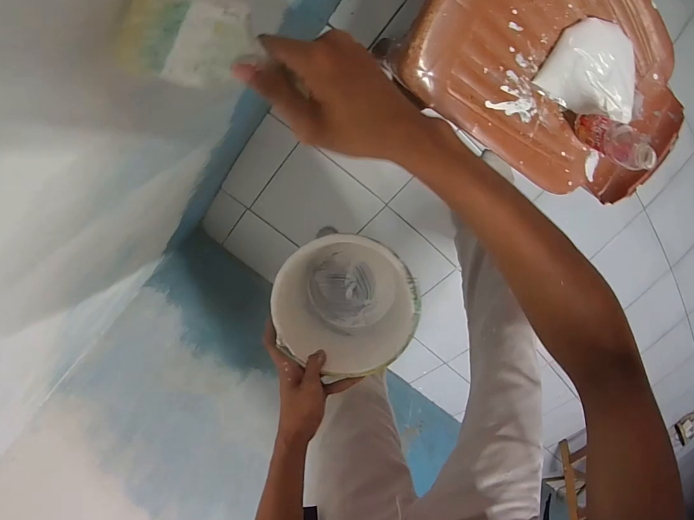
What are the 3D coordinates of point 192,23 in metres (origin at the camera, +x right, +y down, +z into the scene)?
(-0.084, -0.143, 0.189)

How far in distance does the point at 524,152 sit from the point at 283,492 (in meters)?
0.568

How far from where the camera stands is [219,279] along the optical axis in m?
1.125

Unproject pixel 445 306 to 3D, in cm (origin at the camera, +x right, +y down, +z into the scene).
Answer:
(31.0, 14.2, 118.3)

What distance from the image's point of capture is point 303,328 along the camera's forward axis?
52.5cm

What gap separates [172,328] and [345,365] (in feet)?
2.022

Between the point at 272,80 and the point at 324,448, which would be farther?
the point at 324,448

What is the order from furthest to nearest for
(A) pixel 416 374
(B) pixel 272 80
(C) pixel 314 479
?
1. (A) pixel 416 374
2. (C) pixel 314 479
3. (B) pixel 272 80

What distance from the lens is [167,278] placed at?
3.244 feet

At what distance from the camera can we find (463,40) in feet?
1.499

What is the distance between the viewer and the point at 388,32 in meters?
0.784

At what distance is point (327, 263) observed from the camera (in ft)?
1.939

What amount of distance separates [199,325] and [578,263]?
943 mm

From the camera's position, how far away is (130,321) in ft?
2.757

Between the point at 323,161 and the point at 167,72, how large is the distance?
831 mm

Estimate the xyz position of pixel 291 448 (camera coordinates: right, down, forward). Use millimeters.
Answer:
(-58, 230, 433)

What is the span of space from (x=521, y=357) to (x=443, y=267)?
587 mm

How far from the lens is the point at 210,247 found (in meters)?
1.176

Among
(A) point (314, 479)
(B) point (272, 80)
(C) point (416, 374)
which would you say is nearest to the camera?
(B) point (272, 80)

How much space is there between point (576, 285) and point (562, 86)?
379 mm

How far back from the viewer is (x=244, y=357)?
1.026 m
